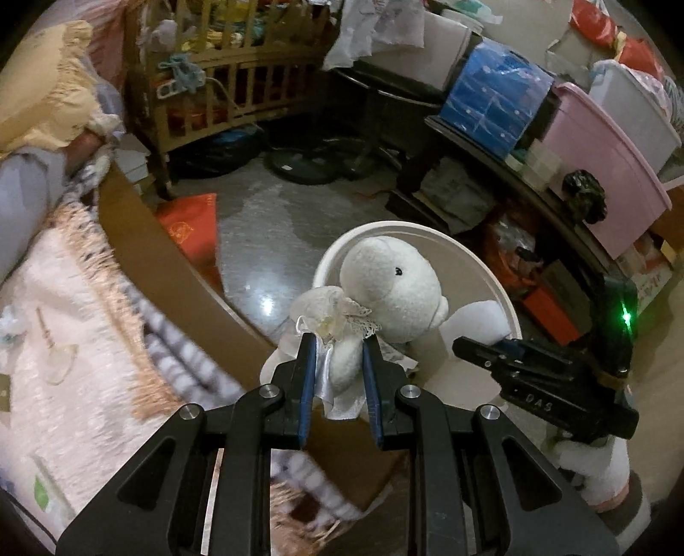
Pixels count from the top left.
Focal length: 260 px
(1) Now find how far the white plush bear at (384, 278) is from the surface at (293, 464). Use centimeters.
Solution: 14.4 centimeters
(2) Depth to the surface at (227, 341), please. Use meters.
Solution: 0.202 meters
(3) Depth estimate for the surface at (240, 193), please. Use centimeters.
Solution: 94.2 centimeters
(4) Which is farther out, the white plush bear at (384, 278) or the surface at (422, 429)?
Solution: the white plush bear at (384, 278)
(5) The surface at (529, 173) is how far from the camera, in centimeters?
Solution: 63.2 centimeters
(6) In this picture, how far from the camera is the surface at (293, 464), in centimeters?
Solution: 14.8 centimeters
